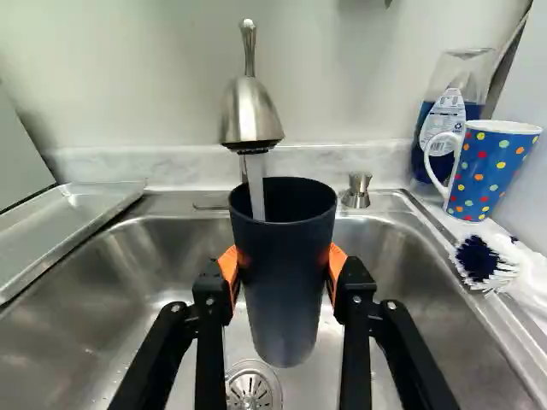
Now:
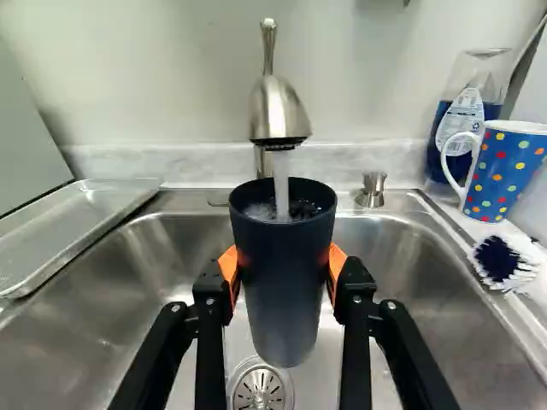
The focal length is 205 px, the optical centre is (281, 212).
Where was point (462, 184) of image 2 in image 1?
[445, 184]
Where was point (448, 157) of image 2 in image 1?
[431, 157]
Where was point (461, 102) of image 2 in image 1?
[443, 102]
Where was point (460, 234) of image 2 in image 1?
[443, 234]
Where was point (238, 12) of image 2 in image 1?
[219, 12]
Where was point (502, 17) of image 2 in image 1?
[483, 17]
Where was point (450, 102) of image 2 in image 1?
[433, 102]
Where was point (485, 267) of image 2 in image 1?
[466, 267]
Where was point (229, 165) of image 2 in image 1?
[215, 167]
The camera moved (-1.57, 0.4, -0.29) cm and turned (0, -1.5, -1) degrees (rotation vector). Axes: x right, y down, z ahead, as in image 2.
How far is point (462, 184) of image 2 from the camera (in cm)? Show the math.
Match in image 1: (445, 184)
Lens distortion: small
Corrected for the turn = (445, 184) rotated by (0, 1.5, 1) degrees = (454, 186)
Parallax in x = 454 − 462 = -8 px, too small to triangulate
Depth ≈ 36.7 cm
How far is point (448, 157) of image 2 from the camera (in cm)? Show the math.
Match in image 1: (431, 157)
Lens distortion: small
Corrected for the turn = (431, 157) rotated by (0, 1.5, 1) degrees = (440, 159)
Parallax in x = 440 − 448 = -8 px, too small to triangulate
Depth ≈ 36.0 cm
